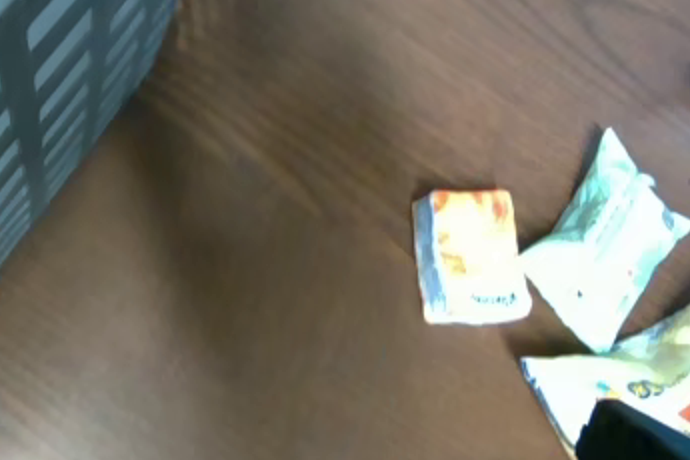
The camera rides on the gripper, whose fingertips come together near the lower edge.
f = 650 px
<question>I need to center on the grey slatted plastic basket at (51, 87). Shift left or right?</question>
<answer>left</answer>
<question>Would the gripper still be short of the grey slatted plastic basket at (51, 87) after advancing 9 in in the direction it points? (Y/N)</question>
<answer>N</answer>
